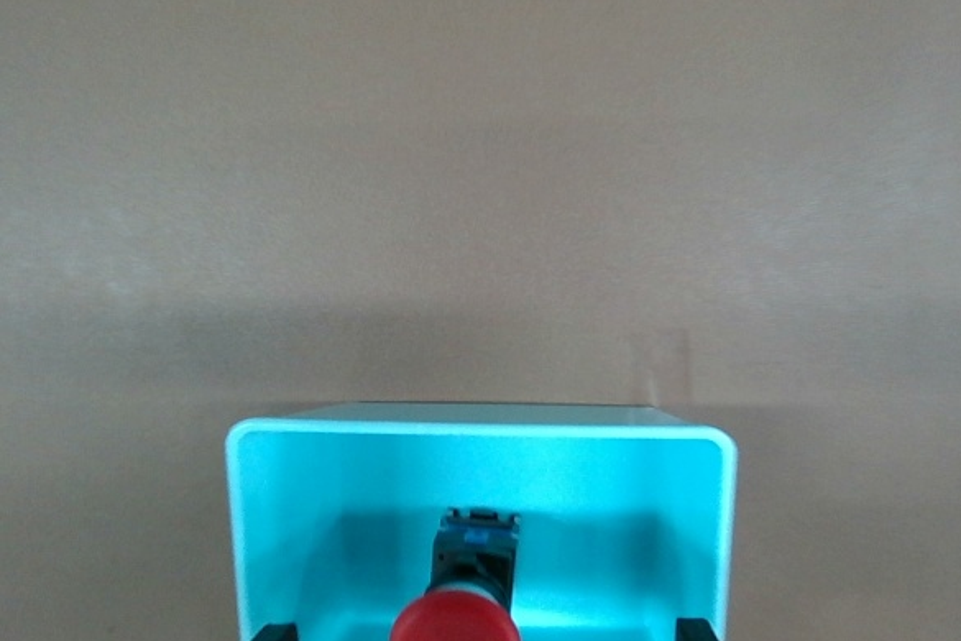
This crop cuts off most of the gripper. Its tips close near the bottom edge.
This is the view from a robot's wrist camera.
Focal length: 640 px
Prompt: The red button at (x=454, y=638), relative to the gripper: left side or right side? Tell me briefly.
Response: Left, I think.

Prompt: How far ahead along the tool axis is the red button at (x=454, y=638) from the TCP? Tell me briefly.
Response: That'd be 0.7 inches.

